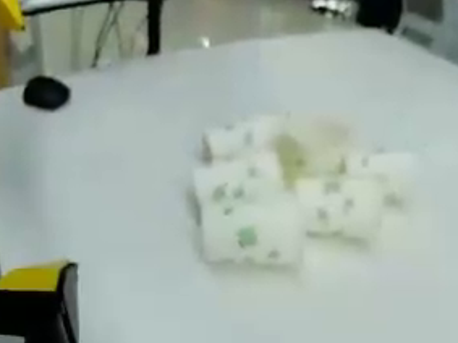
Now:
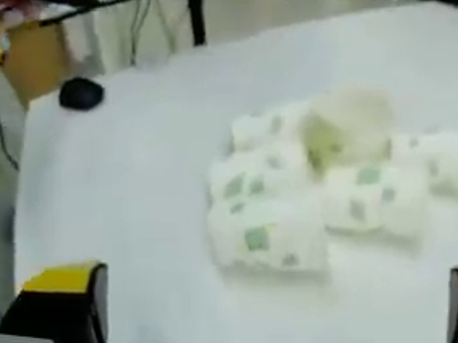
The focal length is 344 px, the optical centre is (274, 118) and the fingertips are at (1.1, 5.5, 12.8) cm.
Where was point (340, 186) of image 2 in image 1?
[309, 196]
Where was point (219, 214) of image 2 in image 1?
[212, 215]
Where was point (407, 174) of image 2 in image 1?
[364, 188]
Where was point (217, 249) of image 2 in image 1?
[206, 246]
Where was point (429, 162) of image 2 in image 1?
[381, 178]
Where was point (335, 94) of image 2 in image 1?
[303, 117]
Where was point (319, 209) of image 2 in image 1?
[297, 214]
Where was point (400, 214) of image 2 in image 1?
[357, 220]
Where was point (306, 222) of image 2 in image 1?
[287, 224]
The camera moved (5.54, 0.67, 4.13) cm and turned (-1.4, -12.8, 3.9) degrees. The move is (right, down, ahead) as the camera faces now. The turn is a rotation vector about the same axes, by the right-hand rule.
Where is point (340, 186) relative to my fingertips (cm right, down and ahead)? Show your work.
In image 1: (309, 196)
Lens distortion: small
With the camera's turn undone = (309, 196) rotated by (1.4, 12.8, -3.9) degrees = (395, 186)
Disparity in x = 395 - 340 = 55 px
Pixels from centre = 395 - 274 = 121 px
Depth = (focal length × move right - pixels from centre × move ahead) / disparity = (344 × 5.54 - 121 × 4.13) / 55 = (1905.76 - 499.73) / 55 = 1406.03 / 55 = 25.6 cm
Right of the camera ≈ 5.0 cm
Down from the camera ≈ 5.3 cm
From the fingertips = (right, down, depth) - fingertips = (5.0, 5.3, 25.6) - (1.1, 5.5, 12.8) = (3.9, -0.2, 12.8) cm
Would closing now pinch that exact spot? no
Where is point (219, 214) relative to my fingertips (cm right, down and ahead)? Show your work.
In image 1: (212, 215)
Lens distortion: small
With the camera's turn undone = (212, 215) rotated by (1.4, 12.8, -3.9) degrees = (296, 206)
Disparity in x = 296 - 219 = 77 px
Pixels from centre = 296 - 274 = 22 px
Depth = (focal length × move right - pixels from centre × move ahead) / disparity = (344 × 5.54 - 22 × 4.13) / 77 = (1905.76 - 90.86) / 77 = 1814.9 / 77 = 23.6 cm
Right of the camera ≈ -4.0 cm
Down from the camera ≈ 6.9 cm
From the fingertips = (right, down, depth) - fingertips = (-4.0, 6.9, 23.6) - (1.1, 5.5, 12.8) = (-5.1, 1.4, 10.8) cm
Would closing now pinch that exact spot? no
